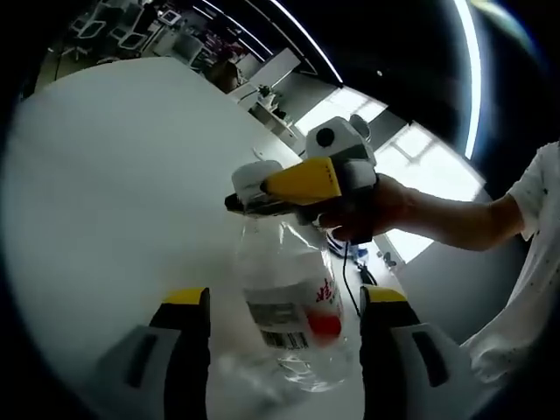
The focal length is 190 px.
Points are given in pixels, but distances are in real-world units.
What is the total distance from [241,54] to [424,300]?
7.41m

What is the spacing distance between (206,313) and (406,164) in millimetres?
3185

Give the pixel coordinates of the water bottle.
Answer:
(289,302)

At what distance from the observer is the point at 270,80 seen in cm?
491.7

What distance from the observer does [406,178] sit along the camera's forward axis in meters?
2.39

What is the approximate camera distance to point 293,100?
16.642 feet

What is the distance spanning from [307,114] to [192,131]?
491.4 cm

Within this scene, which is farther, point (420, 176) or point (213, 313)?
point (420, 176)

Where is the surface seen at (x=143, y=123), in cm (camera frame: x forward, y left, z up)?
(16.4, 18.2, 10.8)

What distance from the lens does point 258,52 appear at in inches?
173.27

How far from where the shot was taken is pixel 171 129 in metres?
0.21

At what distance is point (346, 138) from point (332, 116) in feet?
14.38

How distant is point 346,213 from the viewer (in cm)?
18.5

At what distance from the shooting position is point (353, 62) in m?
3.00

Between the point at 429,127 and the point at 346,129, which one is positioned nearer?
the point at 346,129

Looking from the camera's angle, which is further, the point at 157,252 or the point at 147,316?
the point at 157,252

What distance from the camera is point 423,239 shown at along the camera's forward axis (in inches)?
77.19

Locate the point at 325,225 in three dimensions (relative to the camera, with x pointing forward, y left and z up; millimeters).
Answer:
(198, -44, -19)
